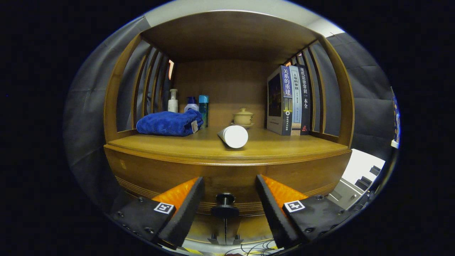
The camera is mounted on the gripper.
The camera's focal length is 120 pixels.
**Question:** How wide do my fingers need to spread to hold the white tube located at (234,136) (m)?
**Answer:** 0.05 m

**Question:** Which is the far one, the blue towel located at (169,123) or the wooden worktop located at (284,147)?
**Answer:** The blue towel

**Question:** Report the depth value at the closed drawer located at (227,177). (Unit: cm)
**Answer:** 16 cm

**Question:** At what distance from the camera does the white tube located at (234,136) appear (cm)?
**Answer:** 19 cm

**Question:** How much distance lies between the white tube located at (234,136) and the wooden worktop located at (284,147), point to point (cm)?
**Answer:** 10 cm

